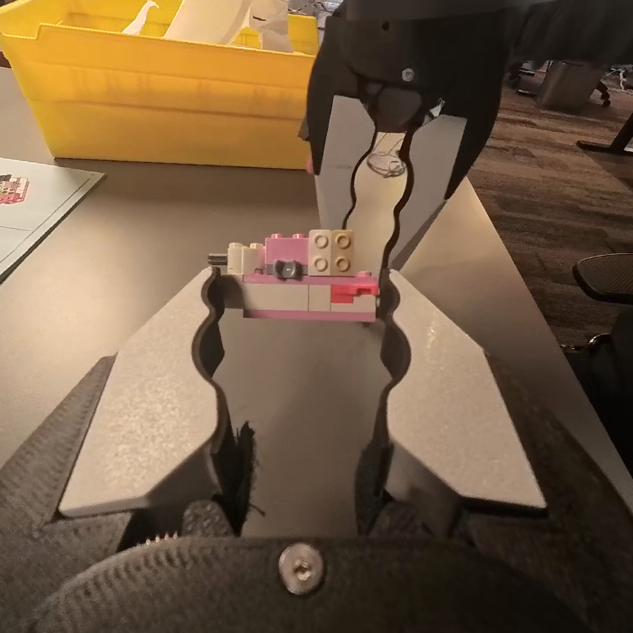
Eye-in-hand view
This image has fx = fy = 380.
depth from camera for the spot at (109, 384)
8 cm

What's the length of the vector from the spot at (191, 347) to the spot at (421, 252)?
26 cm

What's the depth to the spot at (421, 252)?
31 cm

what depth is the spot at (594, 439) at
21 cm

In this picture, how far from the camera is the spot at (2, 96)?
41 cm

